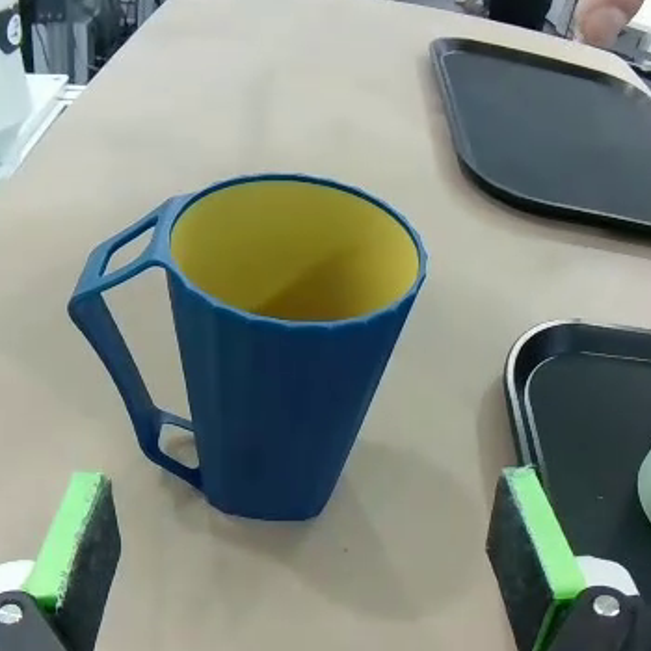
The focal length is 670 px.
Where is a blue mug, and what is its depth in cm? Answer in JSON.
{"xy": [296, 274], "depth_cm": 24.5}
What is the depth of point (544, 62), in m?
0.689
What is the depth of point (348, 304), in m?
0.244
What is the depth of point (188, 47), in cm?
60.4
